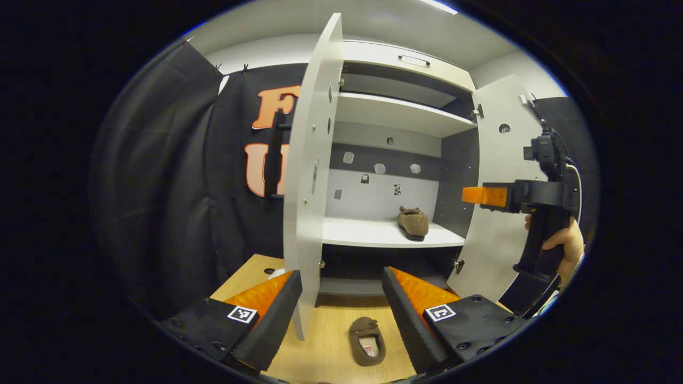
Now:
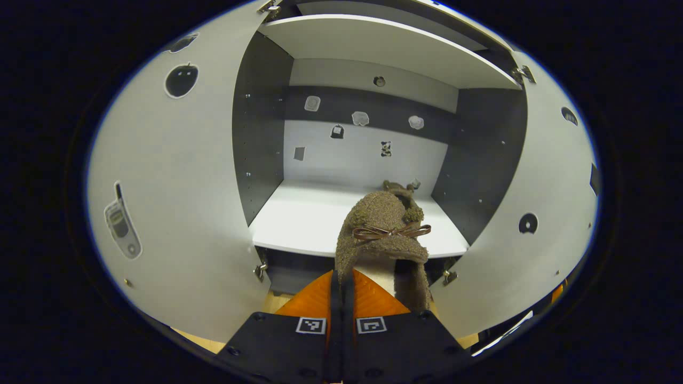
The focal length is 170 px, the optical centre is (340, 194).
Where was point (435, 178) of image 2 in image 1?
[433, 208]
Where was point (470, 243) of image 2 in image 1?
[465, 237]
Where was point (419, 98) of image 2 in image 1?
[416, 151]
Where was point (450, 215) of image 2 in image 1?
[448, 228]
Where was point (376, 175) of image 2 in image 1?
[392, 209]
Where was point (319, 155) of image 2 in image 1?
[352, 195]
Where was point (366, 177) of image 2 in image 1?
[385, 211]
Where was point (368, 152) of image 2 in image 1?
[385, 192]
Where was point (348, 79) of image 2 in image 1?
[371, 142]
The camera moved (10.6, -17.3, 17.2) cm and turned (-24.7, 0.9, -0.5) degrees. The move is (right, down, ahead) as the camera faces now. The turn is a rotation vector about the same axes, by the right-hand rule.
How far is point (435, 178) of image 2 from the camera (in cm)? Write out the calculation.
In image 1: (433, 208)
Lens distortion: too large to triangulate
Depth by eye ≈ 53.0 cm
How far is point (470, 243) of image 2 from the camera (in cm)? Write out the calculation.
In image 1: (465, 237)
Lens distortion: too large to triangulate
Depth by eye ≈ 33.1 cm
